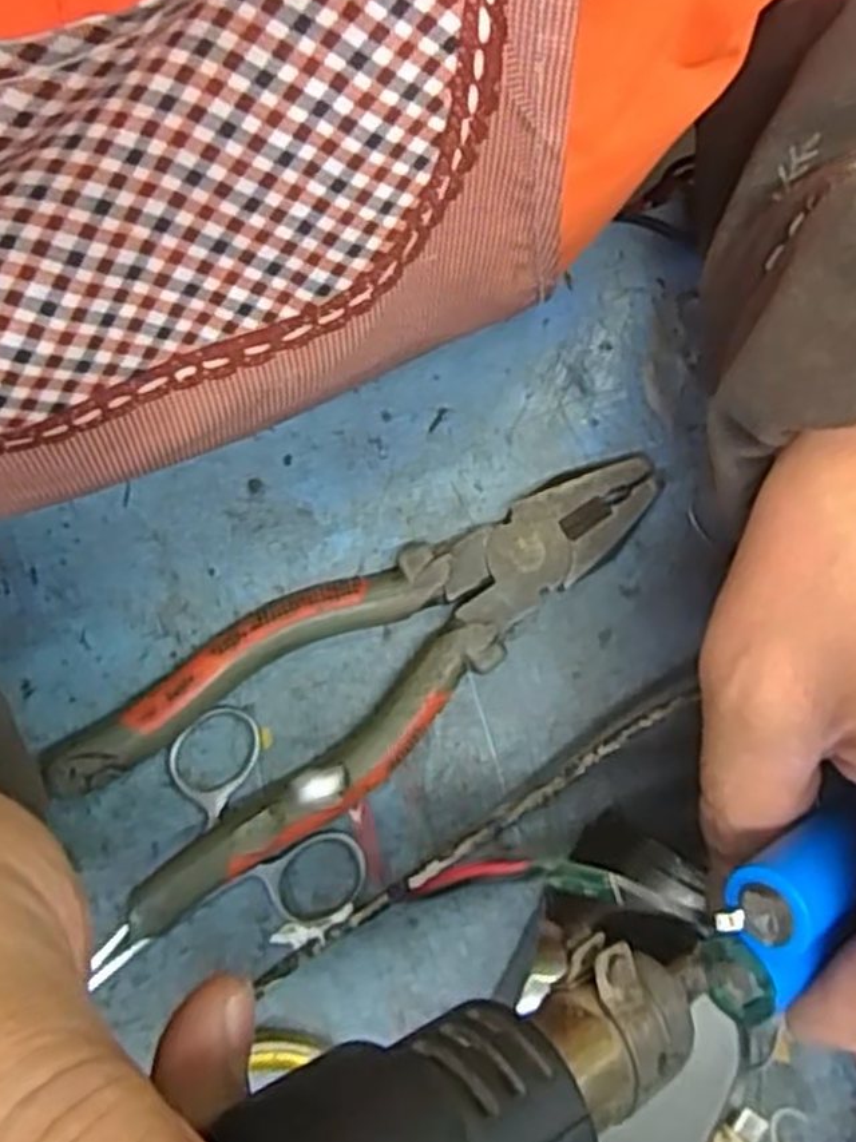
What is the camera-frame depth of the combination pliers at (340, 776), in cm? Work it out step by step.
Edges: (102, 963), (651, 465)
Real size parallel to the image plane ≈ 22.0 cm
Size in pixels = √((651 - 102)² + (963 - 465)²) = 741 px
Focal length ≈ 1010 px
Depth = focal length · real size / size in pixels = 1010 · 22.0 / 741 = 30.0 cm
